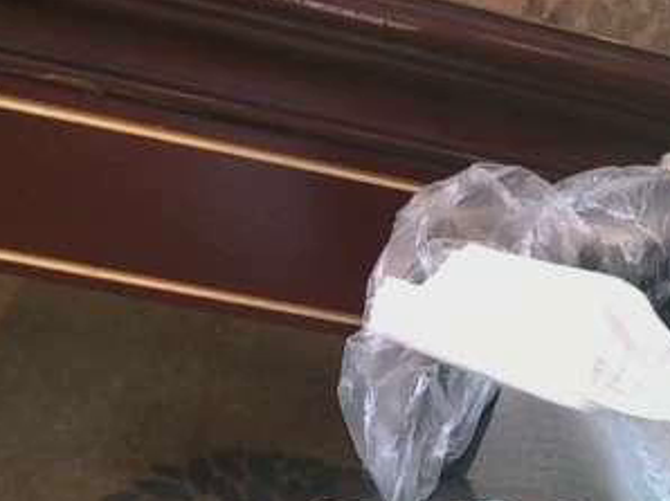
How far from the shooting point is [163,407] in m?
0.925

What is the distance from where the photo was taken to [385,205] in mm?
502

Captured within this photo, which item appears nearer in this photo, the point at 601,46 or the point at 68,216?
the point at 601,46

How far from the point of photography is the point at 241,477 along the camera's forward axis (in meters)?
0.855

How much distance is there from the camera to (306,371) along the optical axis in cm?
105.7

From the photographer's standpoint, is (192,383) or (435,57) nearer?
(435,57)

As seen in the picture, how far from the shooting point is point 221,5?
1.401 ft

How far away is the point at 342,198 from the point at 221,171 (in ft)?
0.227

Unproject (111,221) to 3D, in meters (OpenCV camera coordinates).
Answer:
(-0.126, -0.016, 0.502)

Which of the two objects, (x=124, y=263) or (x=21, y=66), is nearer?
(x=21, y=66)

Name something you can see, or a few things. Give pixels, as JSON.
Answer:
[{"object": "crinkled plastic liner", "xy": [522, 243]}]

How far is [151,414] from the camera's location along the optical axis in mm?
913

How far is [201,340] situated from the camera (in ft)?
3.495

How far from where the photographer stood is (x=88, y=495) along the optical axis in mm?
781

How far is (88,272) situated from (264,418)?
0.472 metres

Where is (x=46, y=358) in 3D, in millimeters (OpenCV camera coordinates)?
(-313, 118, 957)

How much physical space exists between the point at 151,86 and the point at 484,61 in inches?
6.81

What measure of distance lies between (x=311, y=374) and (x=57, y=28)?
2.180 feet
